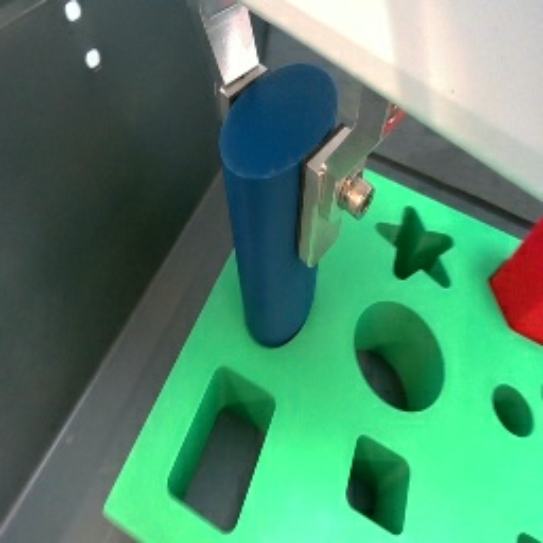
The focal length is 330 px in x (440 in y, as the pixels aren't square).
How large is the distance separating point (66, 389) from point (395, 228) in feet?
0.763

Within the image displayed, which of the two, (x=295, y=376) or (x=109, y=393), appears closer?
(x=295, y=376)

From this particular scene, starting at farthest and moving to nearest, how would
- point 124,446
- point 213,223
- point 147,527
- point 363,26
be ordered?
point 213,223 → point 124,446 → point 147,527 → point 363,26

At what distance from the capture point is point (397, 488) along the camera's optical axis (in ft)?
0.548

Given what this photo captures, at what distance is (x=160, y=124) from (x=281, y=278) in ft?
0.508

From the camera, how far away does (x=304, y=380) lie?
0.177 meters

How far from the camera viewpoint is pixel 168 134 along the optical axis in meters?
0.251

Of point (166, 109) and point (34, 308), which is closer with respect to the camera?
point (34, 308)

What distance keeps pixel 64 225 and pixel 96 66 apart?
0.072m

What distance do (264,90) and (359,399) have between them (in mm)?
124

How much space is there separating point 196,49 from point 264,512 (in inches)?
9.85

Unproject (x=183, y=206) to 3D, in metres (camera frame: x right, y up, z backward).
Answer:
(-0.069, 0.041, -0.278)

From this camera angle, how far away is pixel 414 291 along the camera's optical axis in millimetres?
210

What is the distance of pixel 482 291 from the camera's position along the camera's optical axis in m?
0.214

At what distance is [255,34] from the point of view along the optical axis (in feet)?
1.121

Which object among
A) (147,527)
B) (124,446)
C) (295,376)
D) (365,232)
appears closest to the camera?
(147,527)

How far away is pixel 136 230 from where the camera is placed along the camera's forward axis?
0.236 metres

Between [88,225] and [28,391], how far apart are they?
0.252 feet

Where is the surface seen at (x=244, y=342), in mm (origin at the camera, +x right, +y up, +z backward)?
(-11, -30, -184)

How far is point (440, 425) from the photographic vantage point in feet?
0.562

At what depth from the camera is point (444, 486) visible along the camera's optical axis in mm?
158

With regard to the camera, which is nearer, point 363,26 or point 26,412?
point 363,26

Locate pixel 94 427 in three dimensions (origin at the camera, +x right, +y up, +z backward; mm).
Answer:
(-106, -72, -203)
